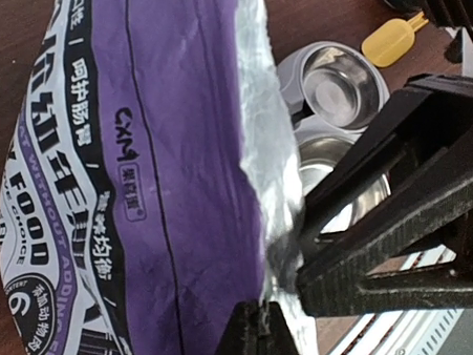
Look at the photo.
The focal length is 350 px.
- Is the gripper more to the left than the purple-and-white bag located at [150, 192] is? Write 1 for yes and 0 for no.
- 0
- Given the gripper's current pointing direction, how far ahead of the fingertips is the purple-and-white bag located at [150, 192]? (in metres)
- about 0.030 m
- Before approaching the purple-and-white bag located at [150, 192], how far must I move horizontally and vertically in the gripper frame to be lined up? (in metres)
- left: 0.035 m, up: 0.024 m
